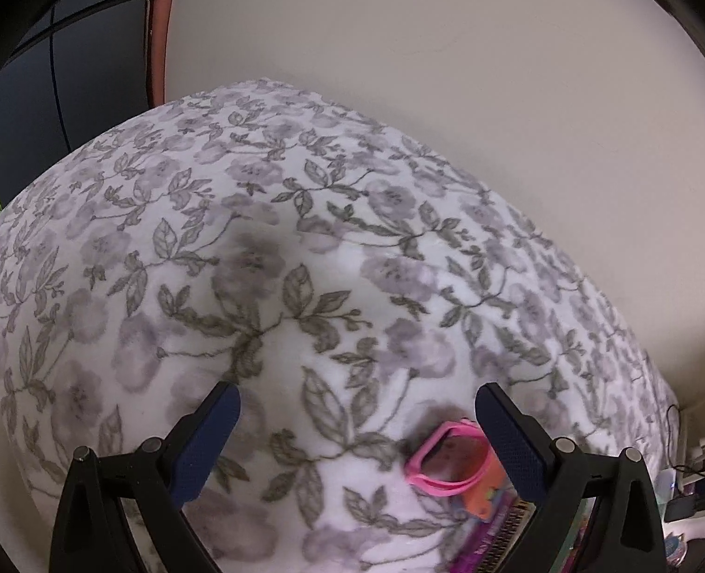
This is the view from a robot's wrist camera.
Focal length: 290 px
Give me the depth of the spot at pixel (244, 78).
1: 326 mm
2: 1131 mm
3: 607 mm
4: 2105 mm
-> 3
Compute the depth of the spot at pixel (564, 393) in camera coordinates.
1: 352 mm
2: 142 mm
3: 90 mm
4: 223 mm
-> 4
The spot at pixel (480, 293) and the spot at pixel (467, 443): which is further from the camera?
1: the spot at pixel (467, 443)
2: the spot at pixel (480, 293)
-> 2
How far into the scene is the spot at pixel (426, 301), counting from the camera?
1: 496 mm
2: 126 mm
3: 250 mm
-> 3
What's the z-distance of the spot at pixel (557, 392) from the camera?
1: 461 mm
2: 223 mm
-> 2
The spot at pixel (233, 339) — depth?
1: 194 mm
2: 101 mm
-> 1
